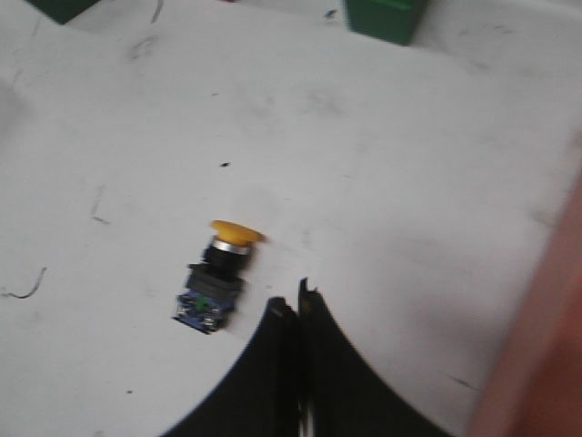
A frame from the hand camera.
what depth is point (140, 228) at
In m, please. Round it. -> 0.30m, roughly.
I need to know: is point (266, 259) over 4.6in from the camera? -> yes
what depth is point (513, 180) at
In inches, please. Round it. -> Around 10in.
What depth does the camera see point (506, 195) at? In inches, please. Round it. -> 10in, roughly.
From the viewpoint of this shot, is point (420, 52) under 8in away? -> no
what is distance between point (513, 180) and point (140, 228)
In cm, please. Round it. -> Looks like 23cm.
